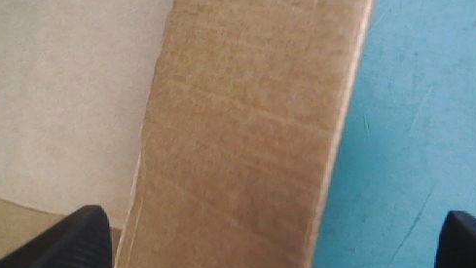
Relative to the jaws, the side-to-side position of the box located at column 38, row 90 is thirteen centimetres left.
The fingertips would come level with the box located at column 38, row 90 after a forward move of fifteen centimetres.
